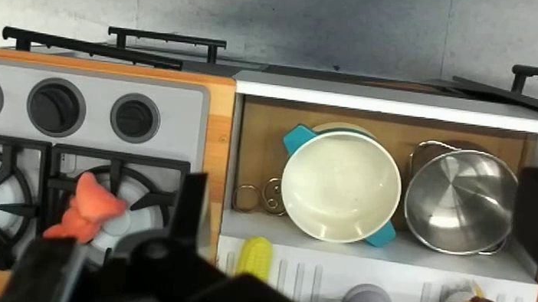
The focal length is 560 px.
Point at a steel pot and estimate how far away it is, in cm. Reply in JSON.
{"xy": [461, 203], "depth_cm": 63.1}
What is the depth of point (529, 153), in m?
0.625
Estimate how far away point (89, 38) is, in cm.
117.1
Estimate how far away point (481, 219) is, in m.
0.628
